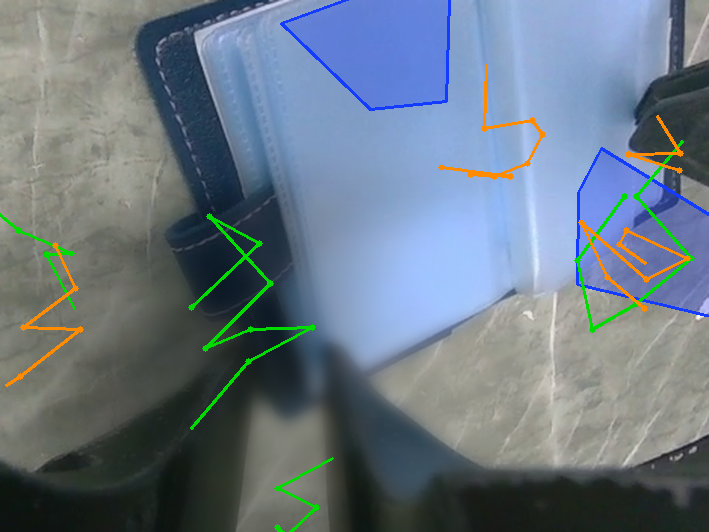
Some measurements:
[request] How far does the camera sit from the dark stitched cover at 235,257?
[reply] 0.123 meters
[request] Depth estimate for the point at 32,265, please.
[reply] 0.118 meters
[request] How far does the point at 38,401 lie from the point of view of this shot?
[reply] 0.127 meters
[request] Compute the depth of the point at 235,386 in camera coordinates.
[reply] 0.113 meters
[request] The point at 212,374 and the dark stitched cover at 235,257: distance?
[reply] 0.025 meters
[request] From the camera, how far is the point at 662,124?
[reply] 0.154 meters
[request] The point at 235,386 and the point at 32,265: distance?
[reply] 0.050 meters
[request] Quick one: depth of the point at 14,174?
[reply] 0.112 meters
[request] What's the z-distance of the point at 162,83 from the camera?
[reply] 0.116 meters
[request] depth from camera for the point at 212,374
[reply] 0.115 meters
